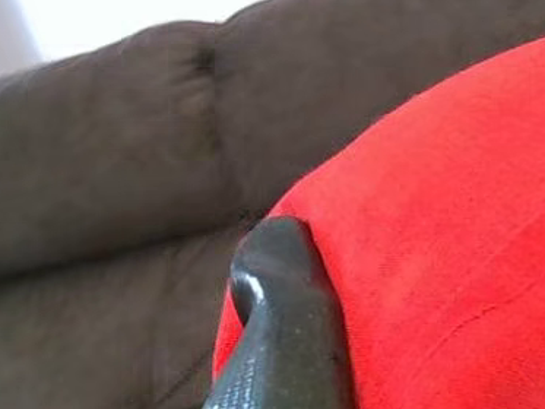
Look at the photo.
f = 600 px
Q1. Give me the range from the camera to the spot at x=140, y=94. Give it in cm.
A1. It's 57.7 cm away.

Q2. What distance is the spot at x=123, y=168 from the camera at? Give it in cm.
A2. Depth: 58.9 cm.

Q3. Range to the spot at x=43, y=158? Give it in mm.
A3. Around 601 mm.

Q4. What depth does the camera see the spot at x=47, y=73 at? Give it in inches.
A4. About 23.9 in from the camera.

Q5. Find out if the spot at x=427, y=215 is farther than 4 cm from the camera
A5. Yes

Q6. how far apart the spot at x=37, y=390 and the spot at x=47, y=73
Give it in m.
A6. They're about 0.352 m apart.

